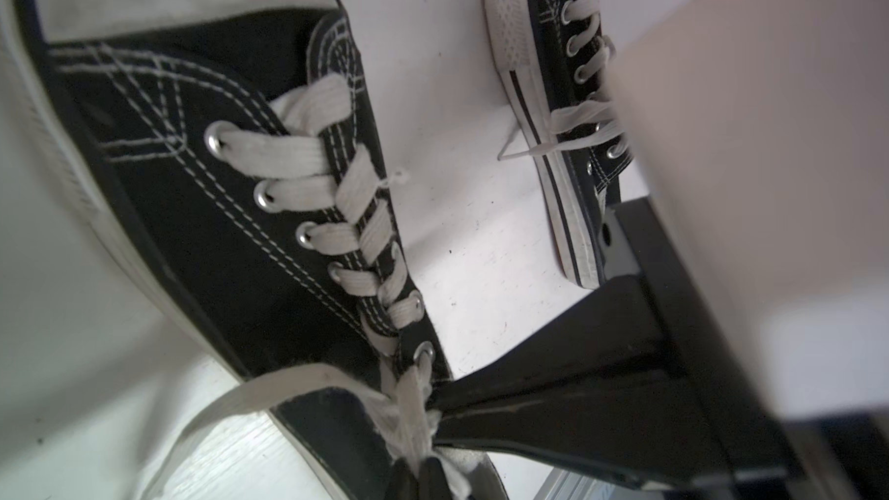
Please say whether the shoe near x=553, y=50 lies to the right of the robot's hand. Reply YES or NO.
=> YES
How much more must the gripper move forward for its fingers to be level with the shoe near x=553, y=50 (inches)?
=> around 6.1 inches
